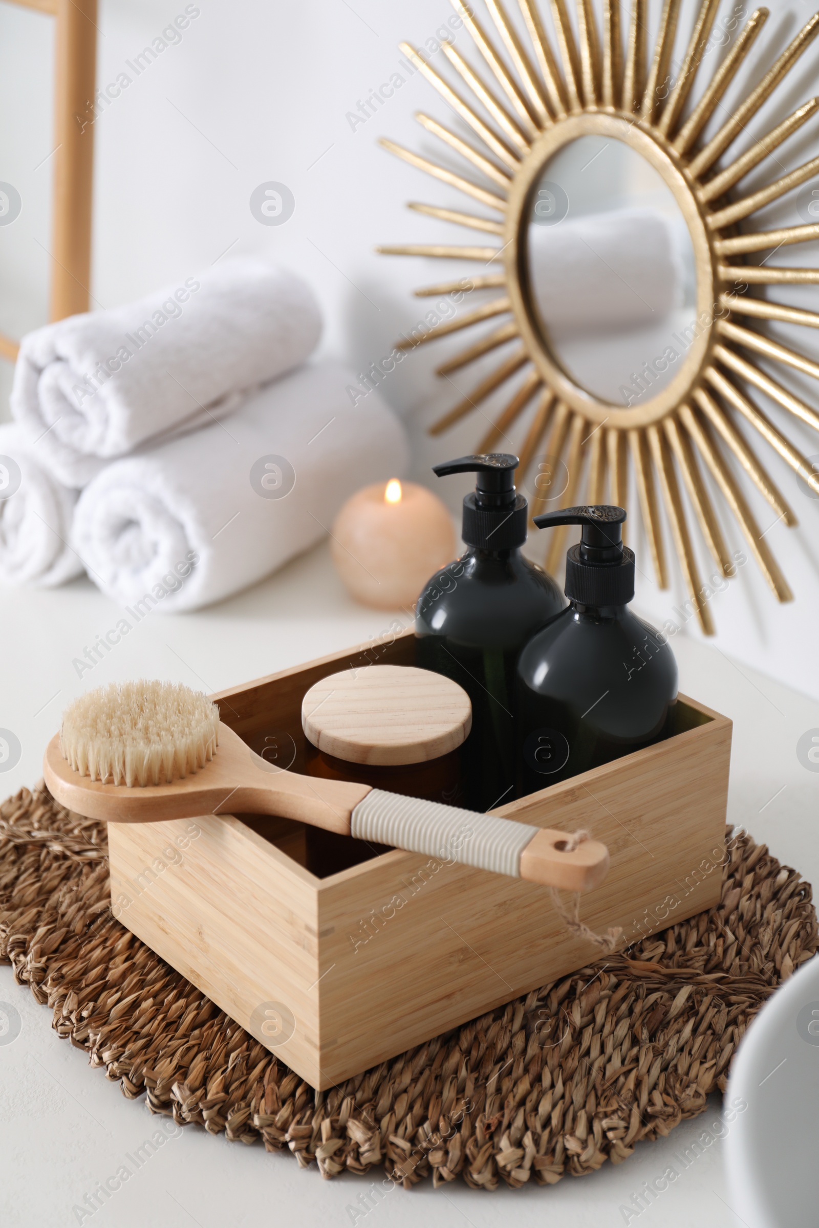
Give me the range from the camera to the wooden box near <398, 903>.
1: 373.3cm
2: 816.3cm
3: 78.1cm
4: 170.7cm
Answer: 3
How far away does the white folded towel near <233, 494> sit from the point where this was shot?
1: 353.0cm
2: 176.2cm
3: 249.4cm
4: 124.5cm
Answer: 4
Pick the nearer of the oval mirror glass near <609, 270> and the body brush near <225, 775>.
1: the body brush
2: the oval mirror glass
Answer: 1
Give an estimate of the distance between the body brush near <225, 775> and the spot at pixel <524, 18>.
1: 58.9cm
2: 26.8cm
3: 87.2cm
4: 39.8cm
Answer: 1
What's the range from the camera to the round wooden jar lid near <386, 715>?
1: 83.1cm
2: 174.2cm
Answer: 1
What's the z-distance of the black soap dispenser bottle near <487, 623> from the camera?
1: 90.2cm
2: 190.9cm
Answer: 1
the spot at pixel <524, 18> vs the spot at pixel <705, 1052>, which is further away
1: the spot at pixel <524, 18>
2: the spot at pixel <705, 1052>
Answer: 1
Work out how far the wooden box near <398, 903> is from the white folded towel near <233, 494>.
1: 130.7cm
2: 52.1cm
3: 82.5cm
4: 207.1cm
Answer: 2
